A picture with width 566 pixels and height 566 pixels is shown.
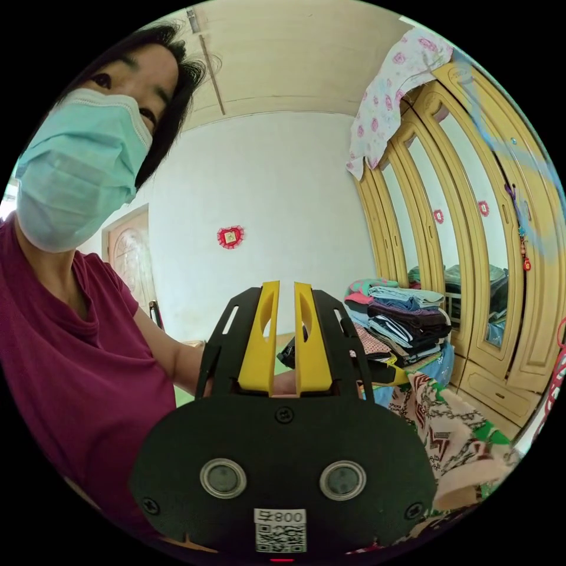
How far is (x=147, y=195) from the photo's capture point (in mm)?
2015

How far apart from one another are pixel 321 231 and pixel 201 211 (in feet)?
5.653

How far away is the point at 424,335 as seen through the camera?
901 mm

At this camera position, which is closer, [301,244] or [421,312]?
[421,312]

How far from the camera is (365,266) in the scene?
87.77 inches

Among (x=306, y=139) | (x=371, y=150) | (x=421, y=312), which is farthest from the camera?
(x=306, y=139)

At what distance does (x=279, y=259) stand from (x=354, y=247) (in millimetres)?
1074

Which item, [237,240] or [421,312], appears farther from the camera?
[237,240]

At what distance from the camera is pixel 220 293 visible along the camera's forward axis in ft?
7.293

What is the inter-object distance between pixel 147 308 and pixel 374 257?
381.0cm

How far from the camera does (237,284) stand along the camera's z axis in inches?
87.10

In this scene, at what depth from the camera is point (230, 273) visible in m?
2.193

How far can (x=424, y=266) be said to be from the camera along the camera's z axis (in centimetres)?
137.3

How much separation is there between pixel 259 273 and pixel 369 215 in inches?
69.04

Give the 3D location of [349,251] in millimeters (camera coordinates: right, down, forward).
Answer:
(974, -513, 2197)

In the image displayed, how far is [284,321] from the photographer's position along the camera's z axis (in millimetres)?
2226

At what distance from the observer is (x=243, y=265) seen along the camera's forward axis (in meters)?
2.185

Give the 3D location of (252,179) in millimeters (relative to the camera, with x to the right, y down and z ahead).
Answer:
(-413, -1537, 2048)

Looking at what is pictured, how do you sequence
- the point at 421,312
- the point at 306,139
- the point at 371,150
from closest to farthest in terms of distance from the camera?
the point at 421,312, the point at 371,150, the point at 306,139

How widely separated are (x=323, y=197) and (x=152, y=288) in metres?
3.053

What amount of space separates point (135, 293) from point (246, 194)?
8.421ft

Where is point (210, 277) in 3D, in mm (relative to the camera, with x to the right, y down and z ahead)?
(-985, -137, 2198)
